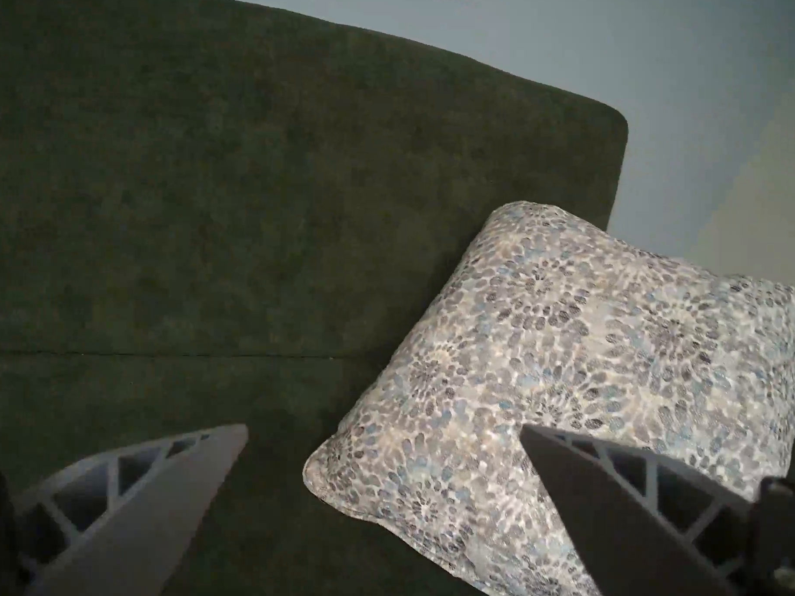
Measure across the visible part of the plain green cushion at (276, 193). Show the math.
Actual size ≈ 43.4 cm
Edges: (270, 353), (284, 11)
Size in pixels = √((284 − 270)² + (353 − 11)²) = 342 px
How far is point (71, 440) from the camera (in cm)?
40.9
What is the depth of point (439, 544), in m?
0.37
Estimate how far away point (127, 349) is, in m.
0.51
